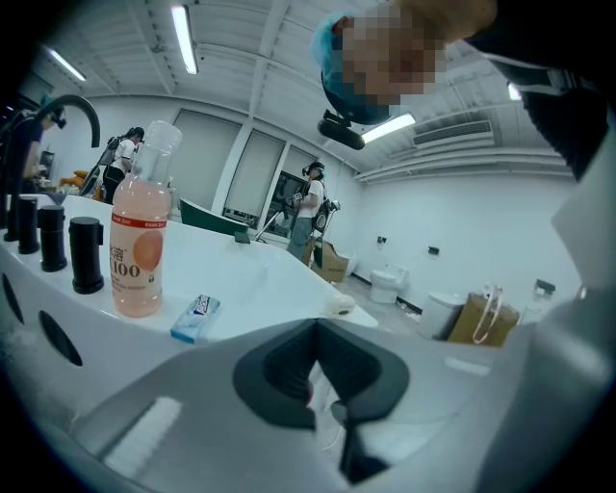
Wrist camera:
Input: Tell which is farther away: the spot at pixel (321, 112) or the spot at pixel (314, 175).
Output: The spot at pixel (321, 112).
Input: At what distance from the camera does the spot at pixel (405, 188) appear? Use m.
Output: 2.57 metres.
Input: So how far away from us is the spot at pixel (323, 258) in this picture? Use m.
Output: 2.24 metres.
Input: Could you tell me how far apart the spot at pixel (314, 175) and the spot at pixel (405, 188) really are? Use m.
Output: 2.21 metres.
